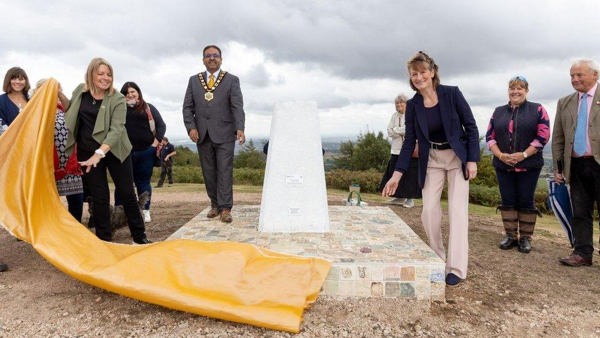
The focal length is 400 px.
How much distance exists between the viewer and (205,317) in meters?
3.18

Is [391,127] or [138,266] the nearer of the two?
[138,266]

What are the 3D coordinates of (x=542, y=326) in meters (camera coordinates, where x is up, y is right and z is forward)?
(-1.27, 1.96, 3.20)

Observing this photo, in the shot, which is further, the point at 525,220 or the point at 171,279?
the point at 525,220

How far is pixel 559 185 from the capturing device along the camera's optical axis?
5.00m

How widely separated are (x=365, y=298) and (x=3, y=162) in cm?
386

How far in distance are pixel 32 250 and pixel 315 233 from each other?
3505mm

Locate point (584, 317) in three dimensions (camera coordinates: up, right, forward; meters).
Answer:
(-1.26, 2.42, 3.37)

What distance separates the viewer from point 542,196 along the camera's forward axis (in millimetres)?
9875

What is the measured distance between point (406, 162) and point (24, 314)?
12.2 feet

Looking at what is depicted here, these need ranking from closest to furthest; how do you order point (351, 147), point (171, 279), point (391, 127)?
point (171, 279) → point (391, 127) → point (351, 147)

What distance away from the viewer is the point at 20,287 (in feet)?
12.3

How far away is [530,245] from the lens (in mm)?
5223

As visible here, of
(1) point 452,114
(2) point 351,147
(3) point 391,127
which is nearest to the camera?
(1) point 452,114

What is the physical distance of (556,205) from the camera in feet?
16.5

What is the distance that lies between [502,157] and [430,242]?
167 cm

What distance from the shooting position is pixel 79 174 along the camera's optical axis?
5.05 metres

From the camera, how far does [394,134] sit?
7.50m

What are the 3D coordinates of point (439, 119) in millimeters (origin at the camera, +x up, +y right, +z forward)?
(487, 1379, 3914)

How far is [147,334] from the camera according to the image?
293cm

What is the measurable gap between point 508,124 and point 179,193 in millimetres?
8088

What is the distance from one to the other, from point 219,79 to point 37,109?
6.86 ft

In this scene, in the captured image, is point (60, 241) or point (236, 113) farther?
point (236, 113)
